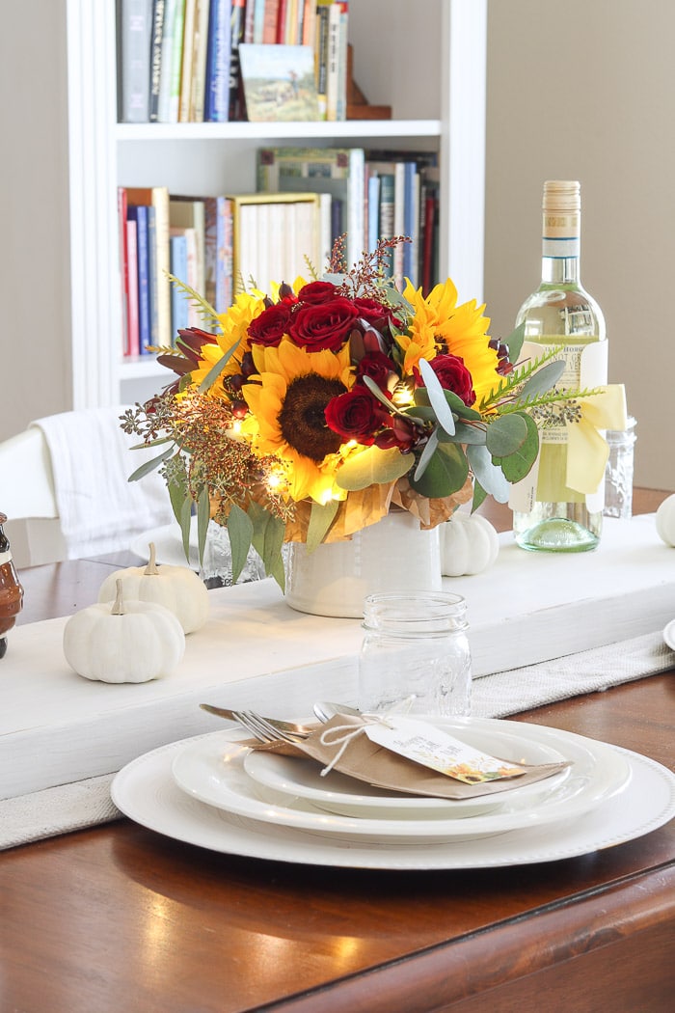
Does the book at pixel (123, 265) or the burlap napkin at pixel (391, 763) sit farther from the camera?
the book
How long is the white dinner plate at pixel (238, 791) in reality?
around 0.26 m
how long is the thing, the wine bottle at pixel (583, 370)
around 0.31 m
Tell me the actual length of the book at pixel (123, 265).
around 0.23 m
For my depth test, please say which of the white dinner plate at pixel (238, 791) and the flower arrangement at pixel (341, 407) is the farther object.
the flower arrangement
